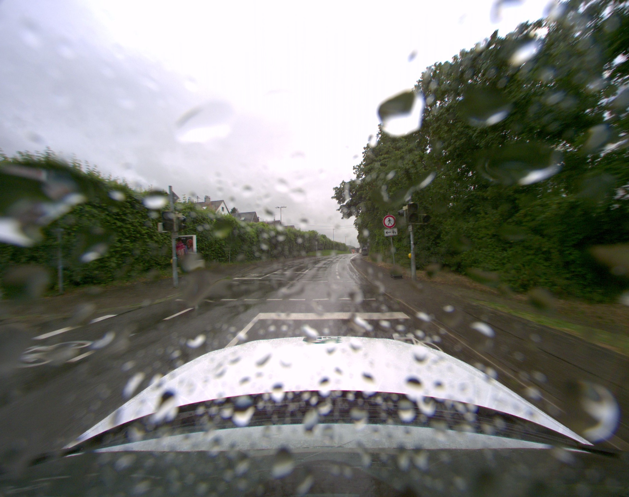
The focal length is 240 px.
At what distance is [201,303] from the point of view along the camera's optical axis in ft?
52.1

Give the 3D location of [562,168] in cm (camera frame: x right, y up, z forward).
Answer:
(585, 186, 565)

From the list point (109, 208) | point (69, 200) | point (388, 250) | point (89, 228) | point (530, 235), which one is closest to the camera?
point (530, 235)

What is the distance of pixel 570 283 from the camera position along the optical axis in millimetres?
6280

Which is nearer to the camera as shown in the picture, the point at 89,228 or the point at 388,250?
the point at 89,228

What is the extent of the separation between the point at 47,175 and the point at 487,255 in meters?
14.3

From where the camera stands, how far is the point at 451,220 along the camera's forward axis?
9.49 meters

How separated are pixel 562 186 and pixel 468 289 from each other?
4.02 m

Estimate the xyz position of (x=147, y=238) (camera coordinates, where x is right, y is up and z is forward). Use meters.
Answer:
(-8.06, 0.41, 11.06)

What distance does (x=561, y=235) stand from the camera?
619cm

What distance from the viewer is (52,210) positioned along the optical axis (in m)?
7.35

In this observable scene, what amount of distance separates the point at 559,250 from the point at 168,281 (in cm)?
1410

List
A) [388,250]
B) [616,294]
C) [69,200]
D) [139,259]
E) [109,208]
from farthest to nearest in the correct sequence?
[388,250] > [139,259] > [109,208] > [69,200] > [616,294]

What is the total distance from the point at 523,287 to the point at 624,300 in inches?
76.0

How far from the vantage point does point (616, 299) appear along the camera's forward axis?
5574mm

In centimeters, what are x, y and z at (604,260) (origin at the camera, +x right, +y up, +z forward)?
(722, -34, 595)

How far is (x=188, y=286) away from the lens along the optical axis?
967 cm

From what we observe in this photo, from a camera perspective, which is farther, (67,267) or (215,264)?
(215,264)

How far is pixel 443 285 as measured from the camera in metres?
8.20

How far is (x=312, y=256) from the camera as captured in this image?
4946cm

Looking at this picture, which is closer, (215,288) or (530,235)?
(530,235)

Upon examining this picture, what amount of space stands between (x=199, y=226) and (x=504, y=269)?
53.5 ft

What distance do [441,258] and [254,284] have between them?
18.9 meters
